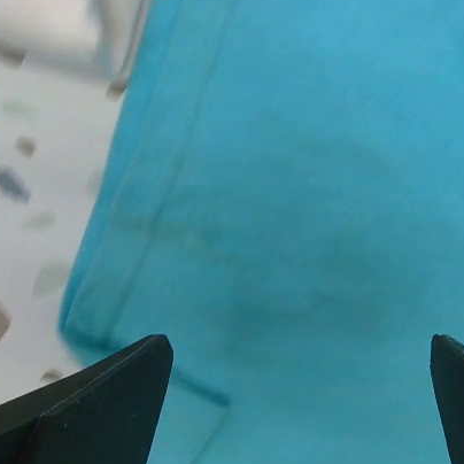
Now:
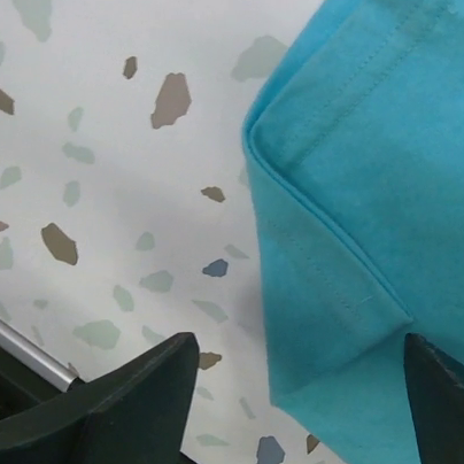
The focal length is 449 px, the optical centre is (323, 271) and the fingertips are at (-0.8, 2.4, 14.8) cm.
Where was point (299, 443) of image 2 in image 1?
out of view
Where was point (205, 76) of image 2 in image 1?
[15, 298]
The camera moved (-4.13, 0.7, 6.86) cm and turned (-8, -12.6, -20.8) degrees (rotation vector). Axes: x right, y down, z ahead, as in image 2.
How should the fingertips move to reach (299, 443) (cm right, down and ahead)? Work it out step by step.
Match in image 1: out of view, so can't triangulate
Depth by eye ≈ 18.2 cm
Right of the camera = (x - centre x) * depth / focal length = (299 - 323) * 18.2 / 449 = -1.0 cm
Down from the camera = (y - centre y) * depth / focal length = (443 - 271) * 18.2 / 449 = 7.0 cm
Offset = (right, down, depth) - fingertips = (-1.0, 7.0, 18.2) - (-0.8, 2.4, 14.8) = (-0.2, 4.6, 3.4) cm
Between the fingers? no
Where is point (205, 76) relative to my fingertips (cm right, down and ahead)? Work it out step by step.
Match in image 1: (15, 298)
Lens distortion: small
Without the rotation = (15, 298) rotated by (8, 12.6, 20.8) degrees = (157, 153)
Disparity in y = 153 - 76 = 77 px
Pixels from centre = 153 - 271 = -118 px
Depth = (focal length * move down - pixels from centre * move ahead) / disparity = (449 * 0.7 - (-118) * 6.86) / 77 = (314.3 - (-809.48)) / 77 = 1123.78 / 77 = 14.6 cm
Right of the camera = (x - centre x) * depth / focal length = (205 - 323) * 14.6 / 449 = -3.8 cm
Down from the camera = (y - centre y) * depth / focal length = (76 - 271) * 14.6 / 449 = -6.3 cm
Offset = (right, down, depth) - fingertips = (-3.8, -6.3, 14.6) - (-0.8, 2.4, 14.8) = (-3.0, -8.7, -0.2) cm
Between the fingers? no
